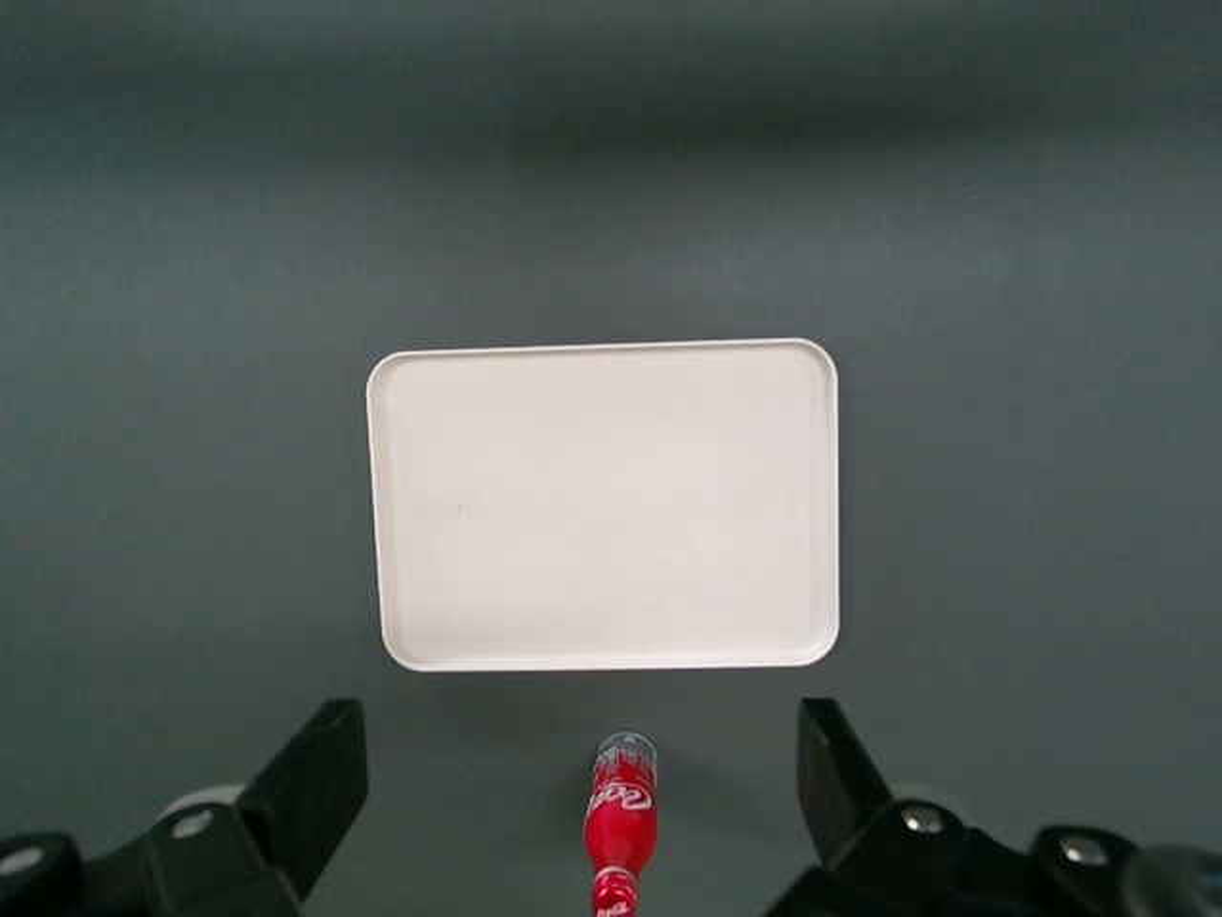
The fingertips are 45 cm off the table.
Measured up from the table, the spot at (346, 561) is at 0 cm.
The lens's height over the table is 60 cm.
